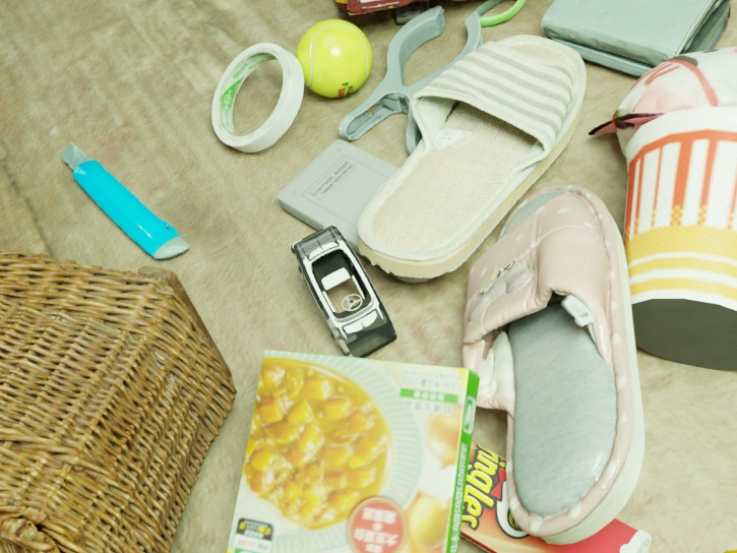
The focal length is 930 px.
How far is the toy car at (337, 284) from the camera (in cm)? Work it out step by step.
Opposite edges: (313, 232), (373, 352)
Physical span ≈ 9.1 cm
Span in the image = √((373 - 313)² + (352 - 232)²) = 134 px
Depth = focal length × physical span / span in the image = 930 × 9.1 / 134 = 63.2 cm
